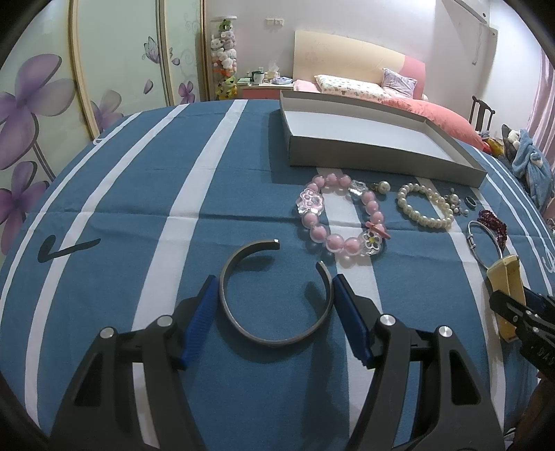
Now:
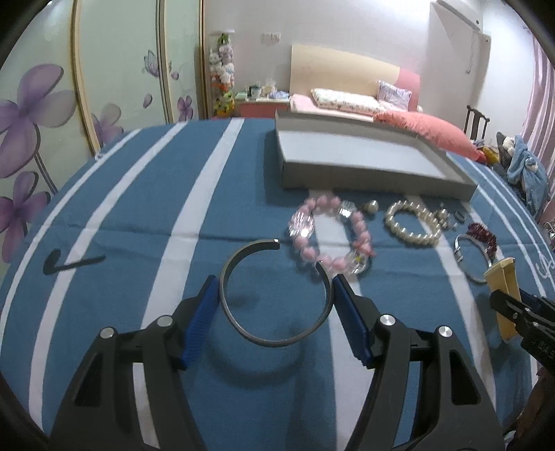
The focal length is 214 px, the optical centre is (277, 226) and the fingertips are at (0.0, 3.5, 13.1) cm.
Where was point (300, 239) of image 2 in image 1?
[309, 216]
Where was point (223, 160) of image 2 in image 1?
[226, 138]
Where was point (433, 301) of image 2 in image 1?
[448, 286]
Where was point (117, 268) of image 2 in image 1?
[112, 251]
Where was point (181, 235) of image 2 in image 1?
[180, 214]
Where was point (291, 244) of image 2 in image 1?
[300, 222]
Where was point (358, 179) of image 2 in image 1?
[367, 157]
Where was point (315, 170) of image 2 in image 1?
[323, 146]
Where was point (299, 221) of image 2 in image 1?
[307, 199]
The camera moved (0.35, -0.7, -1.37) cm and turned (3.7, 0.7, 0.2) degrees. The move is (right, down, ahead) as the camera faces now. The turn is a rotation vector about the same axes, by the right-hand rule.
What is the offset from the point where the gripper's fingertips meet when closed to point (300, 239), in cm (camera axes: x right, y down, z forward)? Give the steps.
Same point in image 1: (309, 216)
Lens distortion: small
Corrected for the turn = (309, 216) rotated by (-3.7, -0.7, -0.2) degrees = (306, 230)
Shift in y = 230 - 239 = -9 px, too small to triangulate
Estimated depth ≈ 17.0 cm
Right of the camera = (x - centre x) · depth / focal length = (300 - 277) · 17.0 / 214 = 1.8 cm
Down from the camera = (y - centre y) · depth / focal length = (239 - 226) · 17.0 / 214 = 1.0 cm
From the fingertips = (right, down, depth) - fingertips = (1.8, 1.0, 17.0) - (0.0, 3.5, 13.1) = (1.8, -2.5, 3.9) cm
Would the fingertips close on that exact spot? no
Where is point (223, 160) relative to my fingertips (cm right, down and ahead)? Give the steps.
Same point in image 1: (226, 138)
Lens distortion: small
Corrected for the turn = (226, 138) rotated by (-3.7, -0.7, -0.2) degrees = (224, 154)
Shift in y = 154 - 160 = -6 px, too small to triangulate
Estimated depth ≈ 27.7 cm
Right of the camera ≈ -7.4 cm
Down from the camera ≈ -9.0 cm
From the fingertips = (right, down, depth) - fingertips = (-7.4, -9.0, 27.7) - (0.0, 3.5, 13.1) = (-7.4, -12.5, 14.6) cm
Would the fingertips close on that exact spot? no
